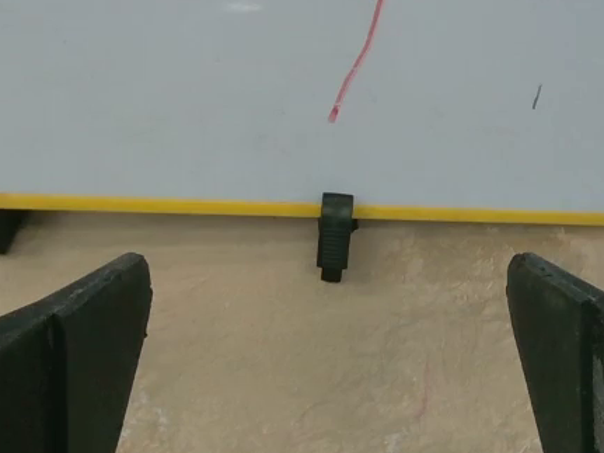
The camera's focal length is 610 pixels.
[INFO] distant one of the spot at pixel <569, 406>, the spot at pixel <138, 44>: the spot at pixel <138, 44>
[INFO] lens-to-spot at pixel <527, 418> distance: 9.1in
[INFO] measured depth of the spot at pixel <461, 160>: 10.2in
[INFO] real distance the spot at pixel <275, 254> to the spot at pixel <461, 160>: 3.6in
[INFO] estimated depth of the spot at pixel <275, 254>: 10.9in
[INFO] depth at the spot at pixel <160, 355>: 9.8in
